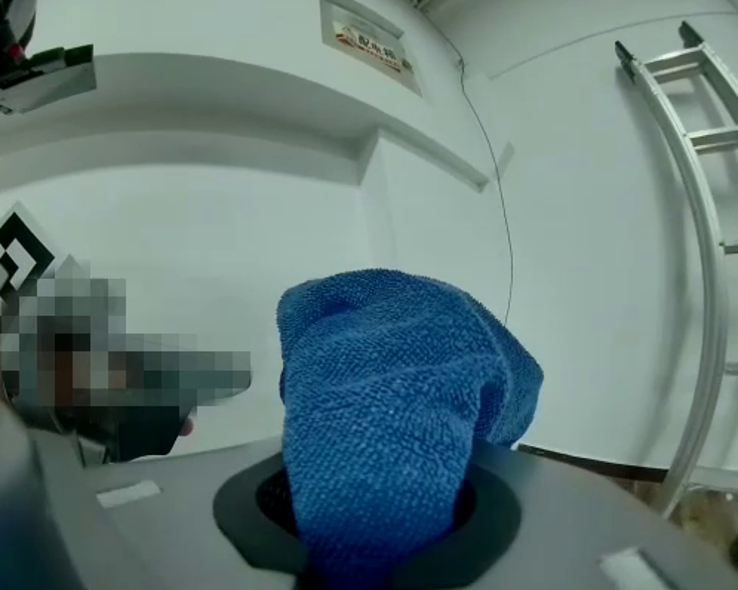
Between the surface at (270, 186) and the surface at (411, 165), the distance is 41 cm.
Between the surface at (569, 408) and the surface at (476, 171), the distance is 114 cm.
Between the surface at (556, 154) and the surface at (320, 381), the distance is 127 cm.
The range from the camera to the surface at (320, 381) is 6 cm.
